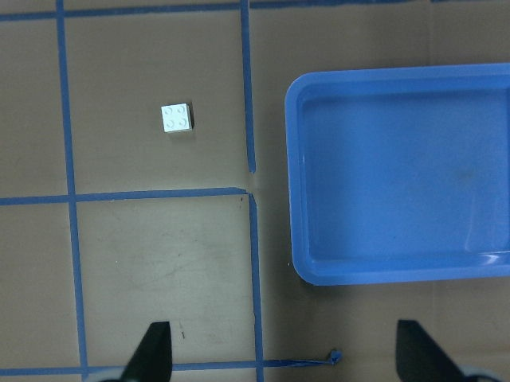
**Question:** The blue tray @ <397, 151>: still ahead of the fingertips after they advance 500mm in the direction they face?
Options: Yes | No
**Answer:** No

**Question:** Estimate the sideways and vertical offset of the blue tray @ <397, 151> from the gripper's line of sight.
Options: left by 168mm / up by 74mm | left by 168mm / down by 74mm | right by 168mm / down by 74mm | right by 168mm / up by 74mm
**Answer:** right by 168mm / up by 74mm

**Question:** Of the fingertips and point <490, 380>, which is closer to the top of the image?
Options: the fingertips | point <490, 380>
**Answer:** the fingertips

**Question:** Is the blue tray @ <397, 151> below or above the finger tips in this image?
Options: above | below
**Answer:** above

